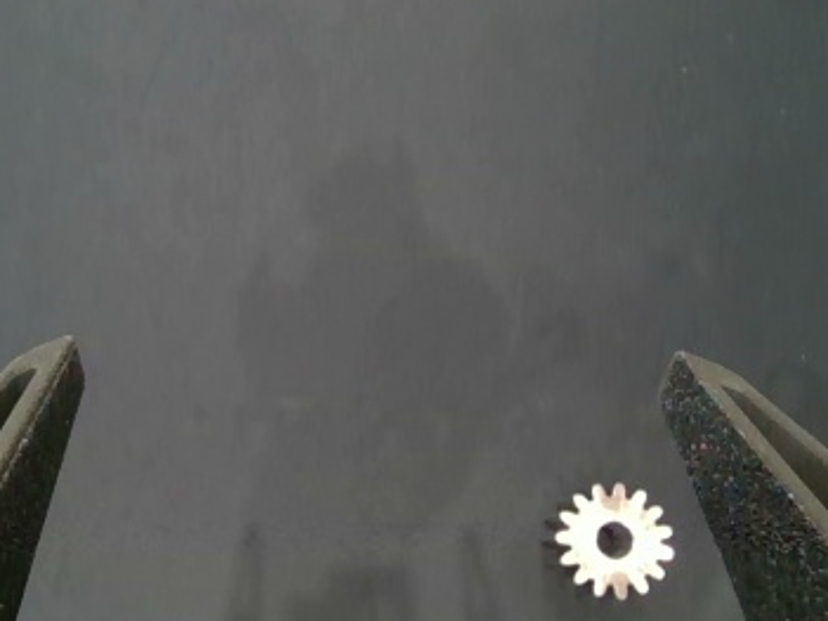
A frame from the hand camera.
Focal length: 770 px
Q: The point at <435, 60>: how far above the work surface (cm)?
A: 0.0
